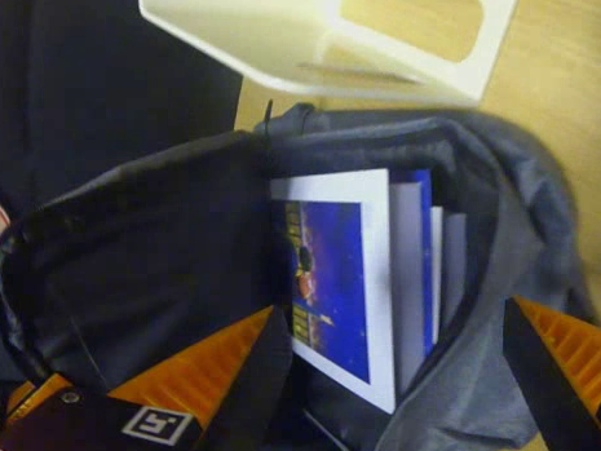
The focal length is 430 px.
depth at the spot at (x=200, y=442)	0.08 meters
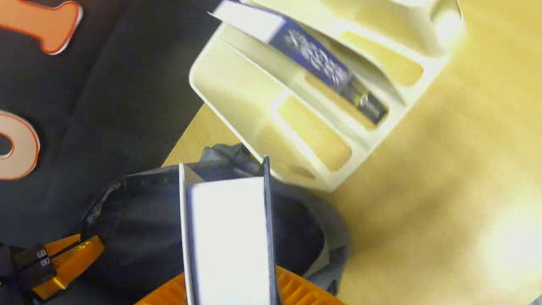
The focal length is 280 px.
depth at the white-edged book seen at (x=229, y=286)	0.10 meters
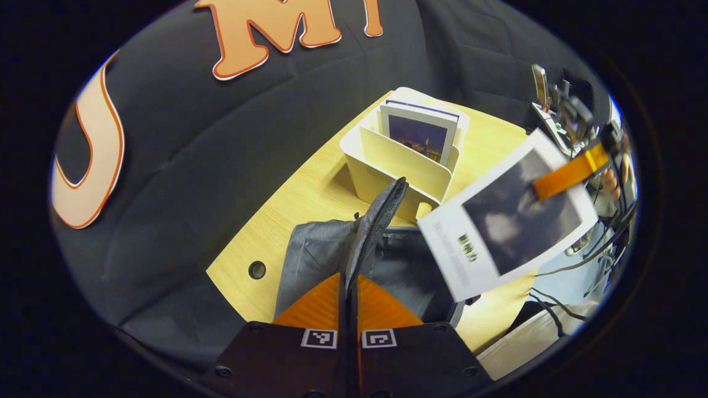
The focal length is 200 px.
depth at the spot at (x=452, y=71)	0.78 meters
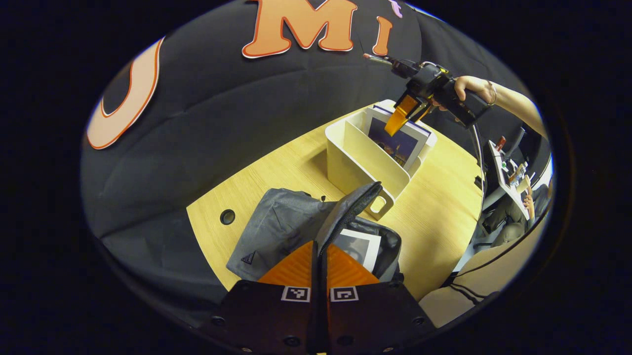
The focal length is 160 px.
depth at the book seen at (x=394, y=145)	0.37 meters
